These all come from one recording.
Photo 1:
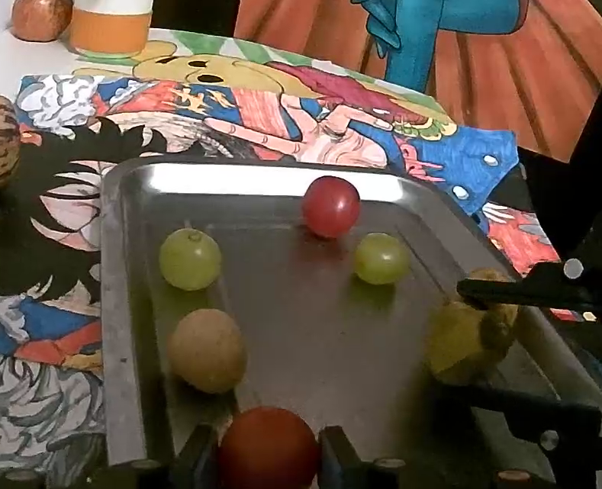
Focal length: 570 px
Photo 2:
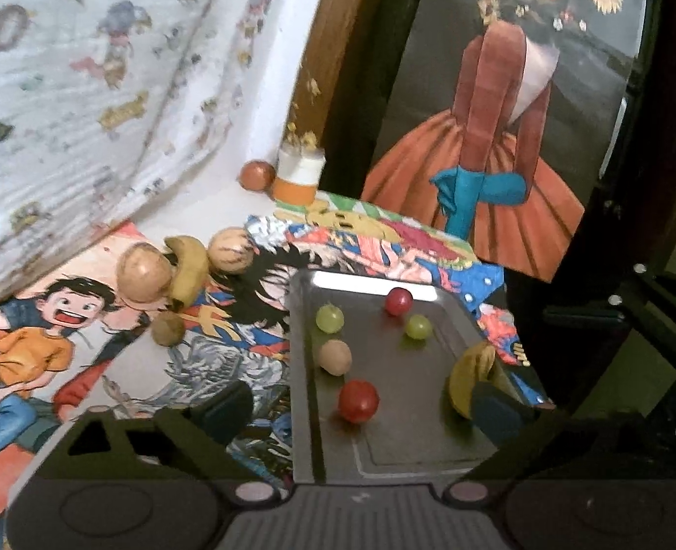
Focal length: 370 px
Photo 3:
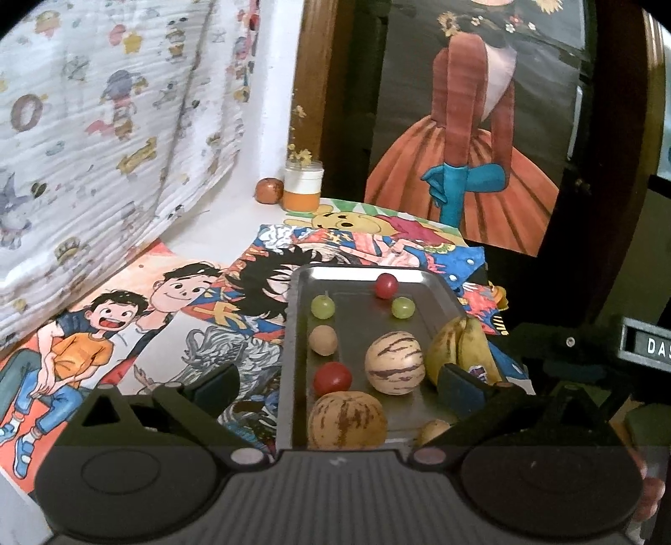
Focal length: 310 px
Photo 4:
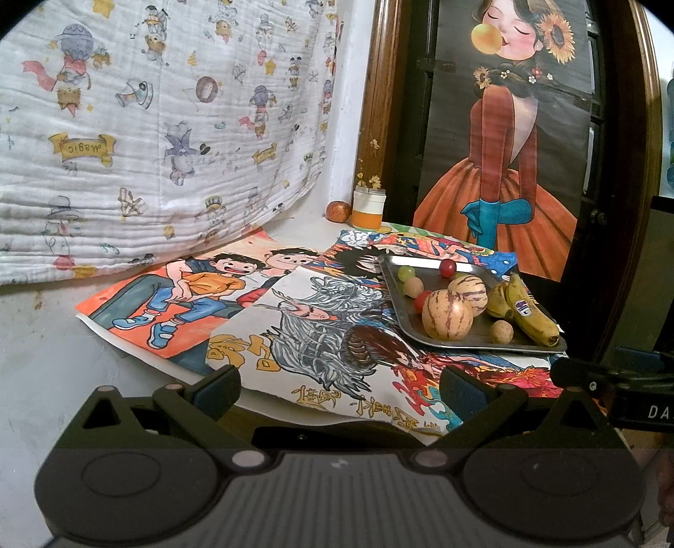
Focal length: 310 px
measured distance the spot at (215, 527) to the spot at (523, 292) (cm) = 40.5
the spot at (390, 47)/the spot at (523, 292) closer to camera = spot at (523, 292)
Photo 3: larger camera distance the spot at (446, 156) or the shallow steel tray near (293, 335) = spot at (446, 156)
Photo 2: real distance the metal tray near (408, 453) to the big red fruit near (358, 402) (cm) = 5.1
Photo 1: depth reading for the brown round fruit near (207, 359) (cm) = 17.8
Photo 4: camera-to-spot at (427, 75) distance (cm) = 84.5
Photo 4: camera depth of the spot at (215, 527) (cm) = 3.7
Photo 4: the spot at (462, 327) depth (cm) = 27.3
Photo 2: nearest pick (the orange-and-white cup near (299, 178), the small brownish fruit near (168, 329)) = small brownish fruit
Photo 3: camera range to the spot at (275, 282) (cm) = 39.0
